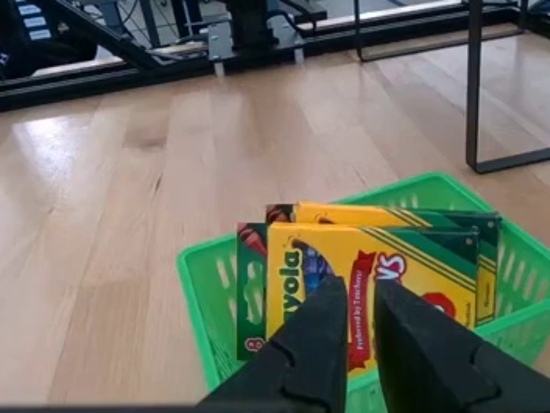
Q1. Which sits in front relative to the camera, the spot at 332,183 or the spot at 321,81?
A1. spot at 332,183

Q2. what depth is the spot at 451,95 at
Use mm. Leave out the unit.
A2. 512

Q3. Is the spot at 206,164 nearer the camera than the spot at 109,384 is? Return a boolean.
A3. False

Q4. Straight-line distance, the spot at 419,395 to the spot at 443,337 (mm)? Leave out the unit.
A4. 10

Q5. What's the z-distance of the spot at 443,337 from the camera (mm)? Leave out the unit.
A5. 75

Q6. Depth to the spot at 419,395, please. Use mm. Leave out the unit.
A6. 75

